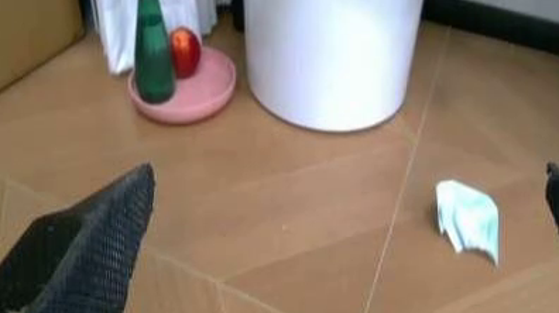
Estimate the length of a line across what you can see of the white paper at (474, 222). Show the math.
Physical size ≈ 9.5 cm
Edge pixels: (437, 224), (497, 221)
Size in the image = sqrt((497 - 437)^2 + (224 - 221)^2) = 60 px
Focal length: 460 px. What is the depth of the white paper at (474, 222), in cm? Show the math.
Depth = focal length * physical size / size in the image = 460 * 9.5 / 60 = 72.8 cm
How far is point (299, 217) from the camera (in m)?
0.723
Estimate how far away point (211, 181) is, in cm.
76.5
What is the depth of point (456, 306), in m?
0.625
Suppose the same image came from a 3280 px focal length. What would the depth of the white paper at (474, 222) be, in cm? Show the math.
Depth = focal length * physical size / size in the image = 3280 * 9.5 / 60 = 519.3 cm
